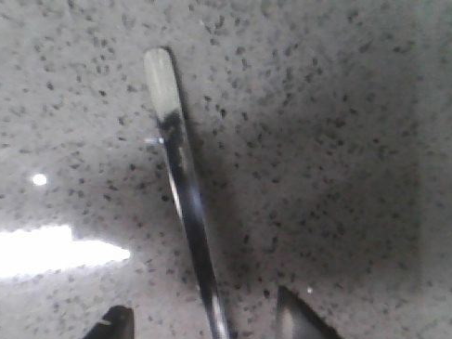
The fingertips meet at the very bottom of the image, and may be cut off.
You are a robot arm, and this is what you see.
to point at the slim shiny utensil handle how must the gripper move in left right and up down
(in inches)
1 inch left and 2 inches up
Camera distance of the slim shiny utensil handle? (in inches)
6 inches
